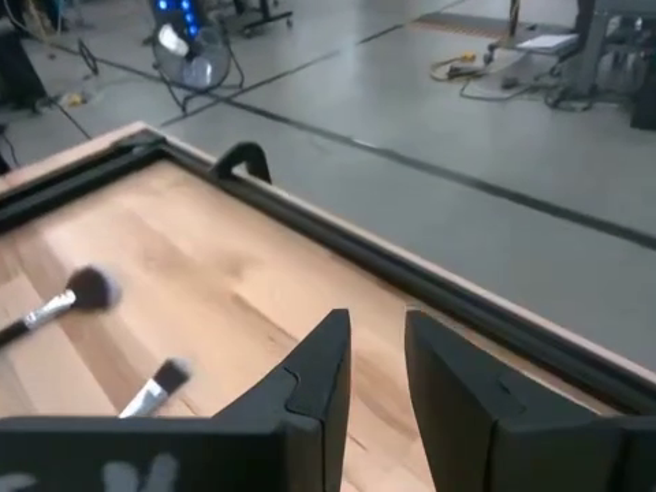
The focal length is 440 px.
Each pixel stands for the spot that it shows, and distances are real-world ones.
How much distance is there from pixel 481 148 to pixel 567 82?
0.930m

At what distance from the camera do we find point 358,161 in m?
2.281

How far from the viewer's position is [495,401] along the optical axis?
63 mm

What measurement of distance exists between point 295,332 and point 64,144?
312.8cm

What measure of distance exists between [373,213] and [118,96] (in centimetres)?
263.8

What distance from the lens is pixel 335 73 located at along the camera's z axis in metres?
3.335

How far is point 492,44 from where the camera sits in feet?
10.369

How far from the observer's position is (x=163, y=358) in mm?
360

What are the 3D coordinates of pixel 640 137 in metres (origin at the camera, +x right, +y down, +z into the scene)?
(1.530, -0.533, 2.134)

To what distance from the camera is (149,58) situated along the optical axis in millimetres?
4039

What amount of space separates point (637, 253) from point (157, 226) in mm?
1650

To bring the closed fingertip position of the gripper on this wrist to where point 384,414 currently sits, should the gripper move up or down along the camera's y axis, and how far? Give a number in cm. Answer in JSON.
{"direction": "down", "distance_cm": 9.6}

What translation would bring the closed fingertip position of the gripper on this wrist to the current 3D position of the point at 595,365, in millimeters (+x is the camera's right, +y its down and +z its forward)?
(166, 61, 182)

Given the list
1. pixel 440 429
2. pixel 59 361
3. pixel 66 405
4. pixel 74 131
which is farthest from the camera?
pixel 74 131

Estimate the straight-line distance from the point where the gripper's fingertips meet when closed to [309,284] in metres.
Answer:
0.300

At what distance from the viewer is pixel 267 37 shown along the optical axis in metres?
4.287

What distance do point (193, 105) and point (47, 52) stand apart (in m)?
2.593

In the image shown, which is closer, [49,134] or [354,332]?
[354,332]

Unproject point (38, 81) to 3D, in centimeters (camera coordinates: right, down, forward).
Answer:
(-232.5, -132.4, 357.3)

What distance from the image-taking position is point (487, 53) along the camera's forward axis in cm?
310.4

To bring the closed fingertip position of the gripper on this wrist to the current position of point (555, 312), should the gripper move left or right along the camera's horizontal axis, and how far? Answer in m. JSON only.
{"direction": "right", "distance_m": 0.710}

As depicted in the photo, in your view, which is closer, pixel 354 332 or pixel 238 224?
pixel 354 332

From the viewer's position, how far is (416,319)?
100 mm

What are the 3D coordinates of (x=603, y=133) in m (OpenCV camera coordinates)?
(1.395, -0.572, 2.214)

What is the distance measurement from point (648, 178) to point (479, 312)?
201.5cm

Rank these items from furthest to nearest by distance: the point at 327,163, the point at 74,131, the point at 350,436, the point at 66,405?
the point at 74,131, the point at 327,163, the point at 66,405, the point at 350,436

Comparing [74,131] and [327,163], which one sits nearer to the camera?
[327,163]
